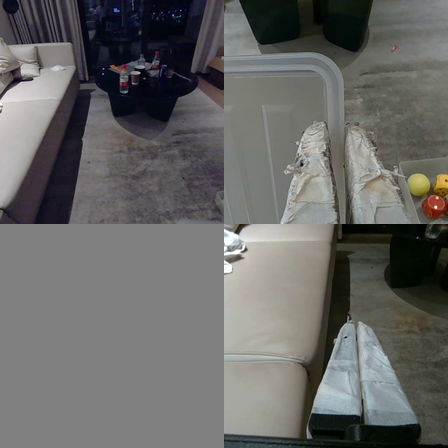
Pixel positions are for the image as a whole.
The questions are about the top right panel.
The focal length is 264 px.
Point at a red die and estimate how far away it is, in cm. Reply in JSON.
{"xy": [433, 205], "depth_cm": 72.4}
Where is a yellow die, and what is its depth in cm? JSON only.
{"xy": [444, 184], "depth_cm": 76.0}
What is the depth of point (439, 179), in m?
0.768
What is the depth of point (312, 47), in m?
1.378
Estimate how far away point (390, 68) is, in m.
1.224
